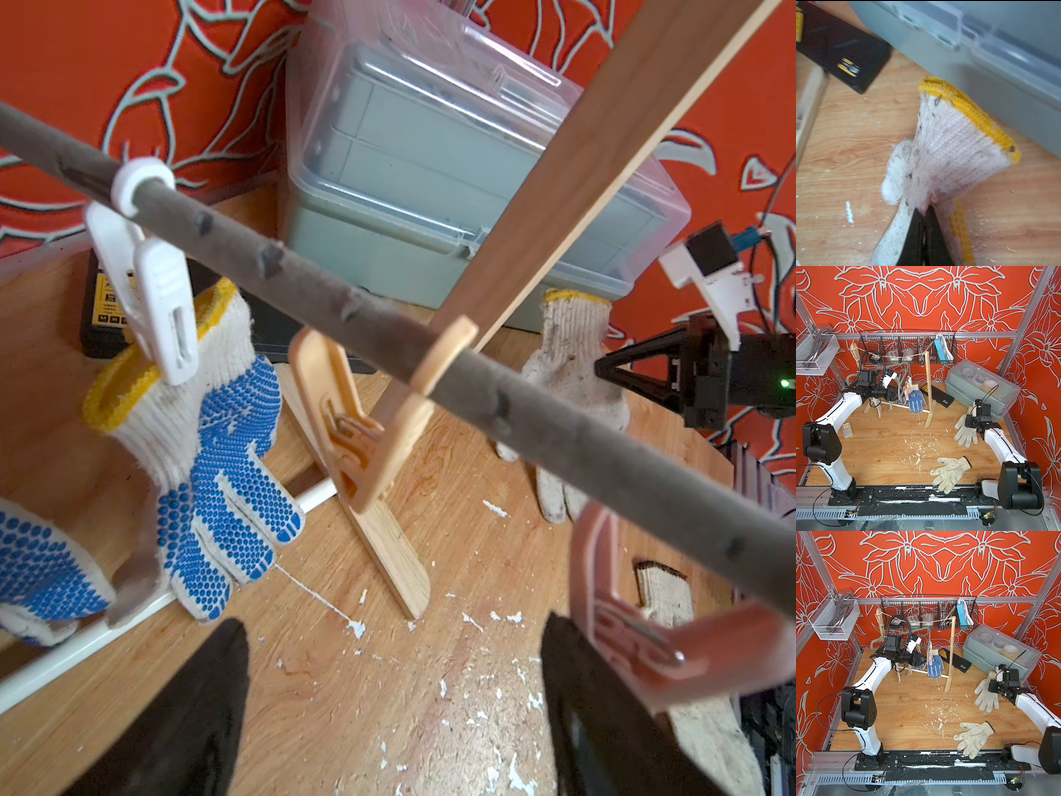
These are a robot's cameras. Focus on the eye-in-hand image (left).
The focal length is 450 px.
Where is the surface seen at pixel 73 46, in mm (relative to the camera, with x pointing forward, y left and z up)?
(292, 220, 224)

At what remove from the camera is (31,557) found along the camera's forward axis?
156mm

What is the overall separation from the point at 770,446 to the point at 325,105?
78.1 cm

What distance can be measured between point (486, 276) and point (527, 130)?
249mm

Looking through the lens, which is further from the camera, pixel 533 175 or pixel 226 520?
pixel 226 520

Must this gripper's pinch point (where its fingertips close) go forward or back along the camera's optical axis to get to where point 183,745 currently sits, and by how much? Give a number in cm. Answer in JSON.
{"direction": "back", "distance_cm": 2.9}

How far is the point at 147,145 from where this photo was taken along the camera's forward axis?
15.21 inches

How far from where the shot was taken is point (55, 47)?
0.935 ft

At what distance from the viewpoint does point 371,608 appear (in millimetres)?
336

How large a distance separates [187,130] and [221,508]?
1.155 ft

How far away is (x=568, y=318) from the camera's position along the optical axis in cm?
42.4

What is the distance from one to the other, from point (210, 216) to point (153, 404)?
8.5cm

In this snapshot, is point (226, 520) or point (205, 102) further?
point (205, 102)

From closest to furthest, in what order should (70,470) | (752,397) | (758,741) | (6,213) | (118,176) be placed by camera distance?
(118,176)
(70,470)
(6,213)
(752,397)
(758,741)

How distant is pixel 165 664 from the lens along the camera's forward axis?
0.874ft

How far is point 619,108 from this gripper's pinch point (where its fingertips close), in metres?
0.157

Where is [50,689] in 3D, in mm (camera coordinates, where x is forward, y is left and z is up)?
(239, 185, -145)

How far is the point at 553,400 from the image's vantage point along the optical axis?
92 millimetres

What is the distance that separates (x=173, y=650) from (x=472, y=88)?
43.5 cm

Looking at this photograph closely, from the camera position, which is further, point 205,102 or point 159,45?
point 205,102

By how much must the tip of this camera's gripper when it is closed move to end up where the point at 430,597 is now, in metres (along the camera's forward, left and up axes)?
(0.266, -0.028, -0.101)

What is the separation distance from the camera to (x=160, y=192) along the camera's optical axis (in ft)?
0.388

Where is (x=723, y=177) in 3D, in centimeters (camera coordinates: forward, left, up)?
(55.1, -40.4, 25.6)

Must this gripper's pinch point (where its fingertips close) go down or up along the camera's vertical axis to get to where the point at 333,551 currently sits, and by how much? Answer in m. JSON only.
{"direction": "down", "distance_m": 0.062}

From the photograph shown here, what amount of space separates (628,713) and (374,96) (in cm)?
36.8

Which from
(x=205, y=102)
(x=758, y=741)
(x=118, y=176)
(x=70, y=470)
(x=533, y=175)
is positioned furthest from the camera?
(x=758, y=741)

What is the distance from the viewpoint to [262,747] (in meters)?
0.269
